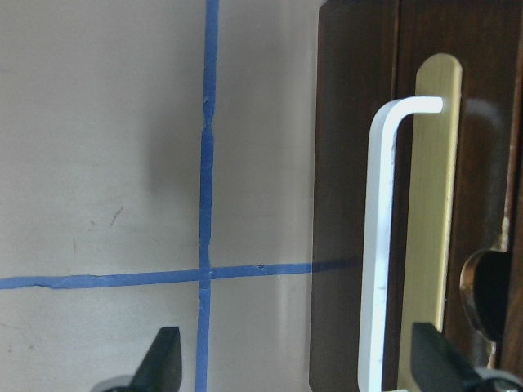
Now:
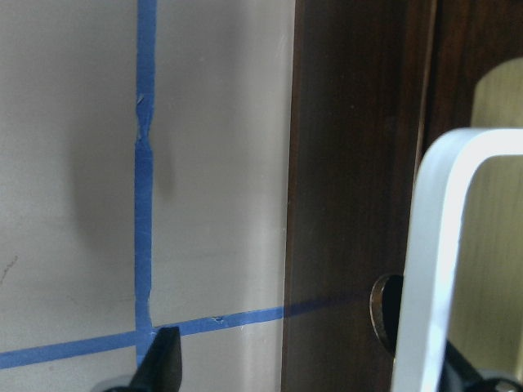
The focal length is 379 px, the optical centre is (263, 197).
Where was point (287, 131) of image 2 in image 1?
[313, 122]
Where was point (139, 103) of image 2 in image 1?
[205, 102]
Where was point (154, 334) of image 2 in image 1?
[211, 274]
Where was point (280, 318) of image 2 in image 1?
[309, 272]
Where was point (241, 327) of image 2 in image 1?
[278, 276]
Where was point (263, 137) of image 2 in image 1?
[294, 127]
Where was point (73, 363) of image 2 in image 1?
[155, 288]
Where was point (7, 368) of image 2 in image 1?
[112, 287]
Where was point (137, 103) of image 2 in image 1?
[204, 102]
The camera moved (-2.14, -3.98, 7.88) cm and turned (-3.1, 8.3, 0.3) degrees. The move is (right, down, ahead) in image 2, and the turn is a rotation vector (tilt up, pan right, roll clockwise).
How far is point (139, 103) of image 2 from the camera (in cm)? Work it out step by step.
Same point in image 1: (205, 102)
Lens distortion: small
Without the rotation = (205, 102) rotated by (3.1, -8.3, -0.3) degrees = (145, 77)
Shift in y = 77 - 103 = -26 px
Pixels from centre = 77 - 197 = -120 px
Depth = (focal length * move down - pixels from centre * move ahead) / shift = (379 * (-3.98) - (-120) * 7.88) / (-26) = (-1508.42 - (-945.6)) / (-26) = -562.82 / (-26) = 21.6 cm
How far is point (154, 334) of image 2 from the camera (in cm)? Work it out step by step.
Same point in image 1: (211, 274)
Lens distortion: small
Without the rotation = (211, 274) rotated by (3.1, -8.3, -0.3) degrees = (155, 255)
Shift in y = 255 - 334 = -79 px
Pixels from centre = 255 - 197 = 58 px
Depth = (focal length * move down - pixels from centre * move ahead) / shift = (379 * (-3.98) - 58 * 7.88) / (-79) = (-1508.42 - 457.04) / (-79) = -1965.46 / (-79) = 24.9 cm
